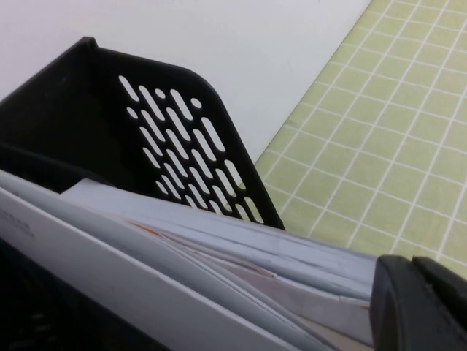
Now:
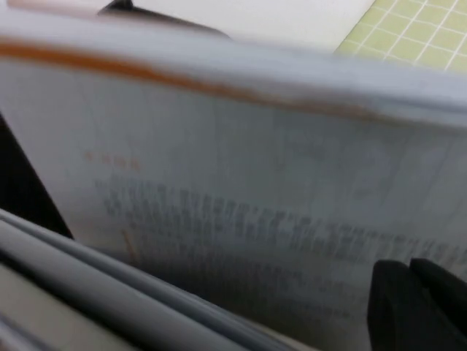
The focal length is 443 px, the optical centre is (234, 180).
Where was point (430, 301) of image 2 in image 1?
on the gripper
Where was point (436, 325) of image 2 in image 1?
on the gripper
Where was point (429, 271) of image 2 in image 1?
on the gripper
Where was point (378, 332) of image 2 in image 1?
on the gripper
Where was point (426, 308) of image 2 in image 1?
on the gripper
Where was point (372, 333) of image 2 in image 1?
on the gripper
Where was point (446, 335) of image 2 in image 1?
on the gripper
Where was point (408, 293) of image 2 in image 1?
on the gripper
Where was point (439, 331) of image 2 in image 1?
on the gripper
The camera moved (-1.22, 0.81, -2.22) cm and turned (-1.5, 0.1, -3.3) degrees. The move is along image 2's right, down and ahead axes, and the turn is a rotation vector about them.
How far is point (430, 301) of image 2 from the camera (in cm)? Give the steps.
In image 1: it moves with the camera, so can't triangulate
Depth by eye ≈ 9.1 cm
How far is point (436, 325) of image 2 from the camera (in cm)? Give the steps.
In image 1: it moves with the camera, so can't triangulate
Depth by eye ≈ 8.2 cm
